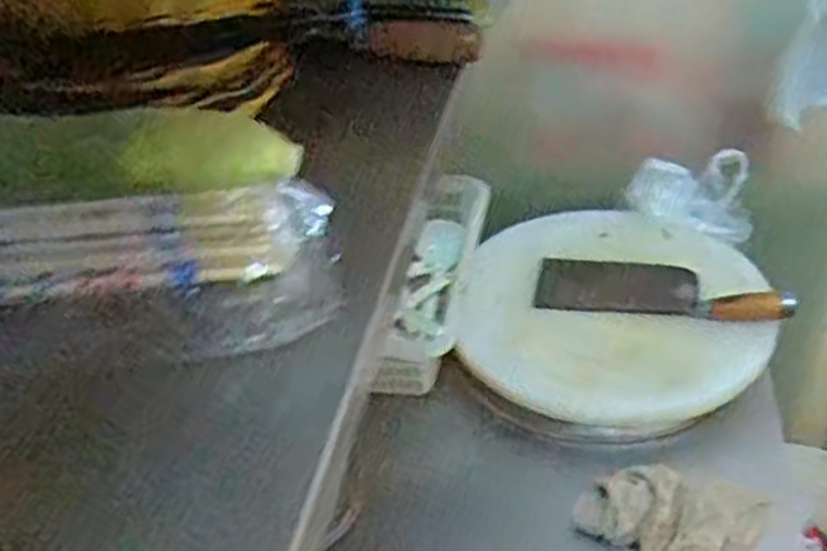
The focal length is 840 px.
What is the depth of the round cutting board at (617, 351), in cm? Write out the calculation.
Edge pixels: (454, 323), (780, 323)
True span: about 38.8 cm
Span in the image = 780 - 454 = 326 px
Depth = focal length * true span / span in the image = 840 * 38.8 / 326 = 100.0 cm
